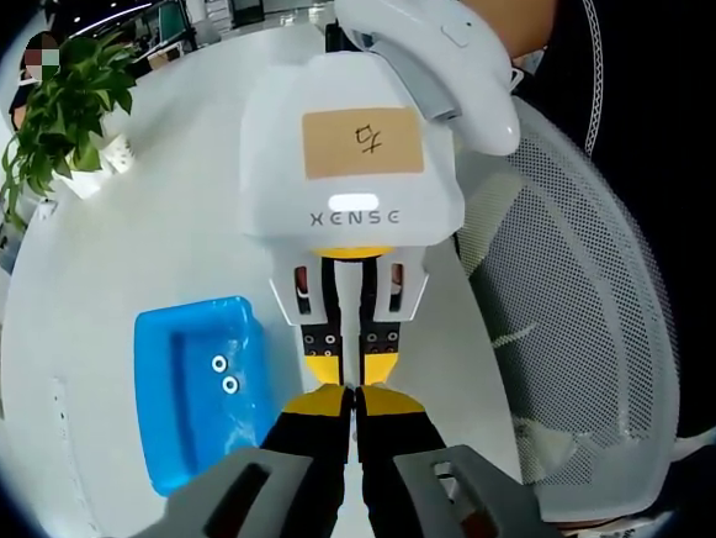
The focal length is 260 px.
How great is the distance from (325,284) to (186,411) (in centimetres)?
19.5

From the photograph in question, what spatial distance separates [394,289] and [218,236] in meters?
0.23

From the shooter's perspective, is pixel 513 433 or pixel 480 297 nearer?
pixel 513 433

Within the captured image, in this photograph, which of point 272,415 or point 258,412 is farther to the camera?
point 272,415

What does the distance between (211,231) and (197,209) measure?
50 millimetres

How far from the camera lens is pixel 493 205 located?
10.37 inches

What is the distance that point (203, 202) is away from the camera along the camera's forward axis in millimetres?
292

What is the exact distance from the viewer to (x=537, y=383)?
19.8 cm

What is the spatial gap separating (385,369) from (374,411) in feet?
0.23

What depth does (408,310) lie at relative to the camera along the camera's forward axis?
5.61 inches

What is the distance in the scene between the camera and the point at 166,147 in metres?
0.36

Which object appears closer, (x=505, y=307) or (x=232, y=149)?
(x=505, y=307)

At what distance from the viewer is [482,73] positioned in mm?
43

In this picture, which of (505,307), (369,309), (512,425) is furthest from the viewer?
(505,307)

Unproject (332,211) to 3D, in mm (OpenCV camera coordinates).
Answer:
(-5, -12, 53)

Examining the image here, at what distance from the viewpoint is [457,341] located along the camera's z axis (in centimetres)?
22.5

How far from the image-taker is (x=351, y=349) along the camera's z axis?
220mm

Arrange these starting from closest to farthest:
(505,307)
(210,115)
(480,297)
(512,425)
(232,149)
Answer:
1. (512,425)
2. (505,307)
3. (480,297)
4. (232,149)
5. (210,115)

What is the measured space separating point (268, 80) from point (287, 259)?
0.293 feet

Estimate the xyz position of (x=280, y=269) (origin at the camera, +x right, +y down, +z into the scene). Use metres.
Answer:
(-0.040, 0.000, 0.131)

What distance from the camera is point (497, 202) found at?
0.26 metres

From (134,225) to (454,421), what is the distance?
46.8 cm

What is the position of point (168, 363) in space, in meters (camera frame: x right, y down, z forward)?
(-0.184, 0.092, 0.192)
